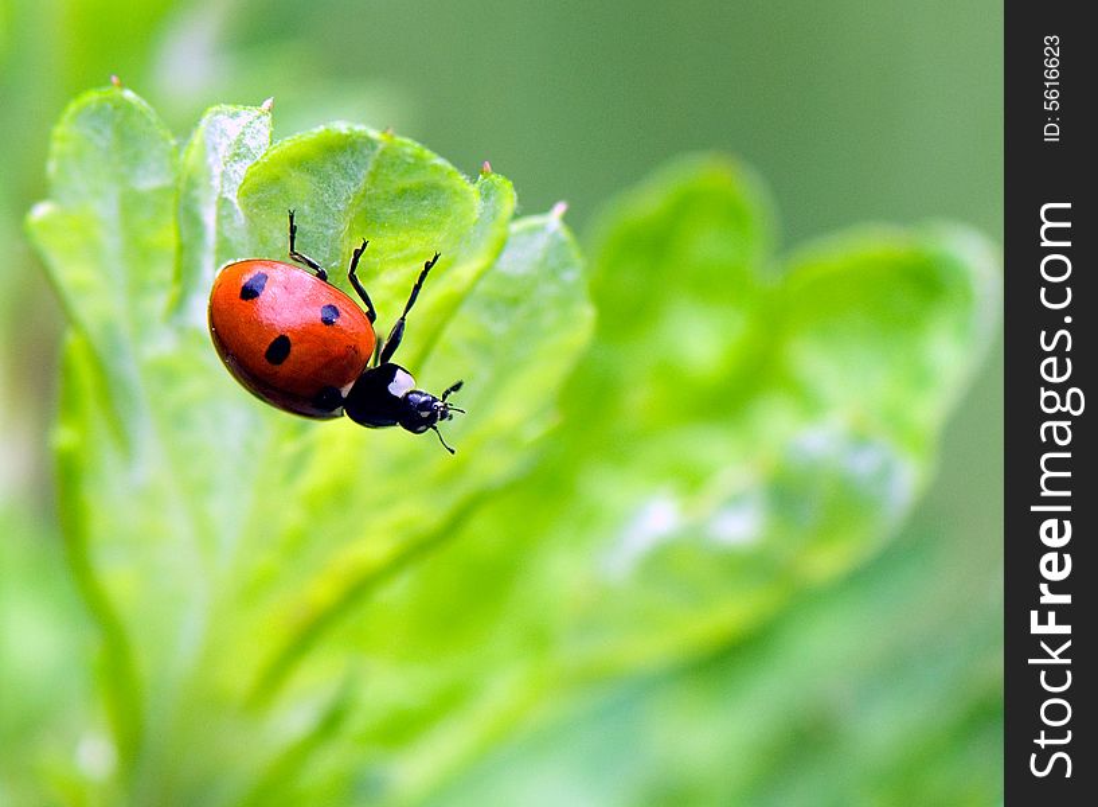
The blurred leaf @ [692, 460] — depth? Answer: 8.5 centimeters
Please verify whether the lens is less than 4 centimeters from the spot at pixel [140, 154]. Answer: no
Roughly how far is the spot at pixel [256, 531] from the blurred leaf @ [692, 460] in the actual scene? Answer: 1.9 centimeters
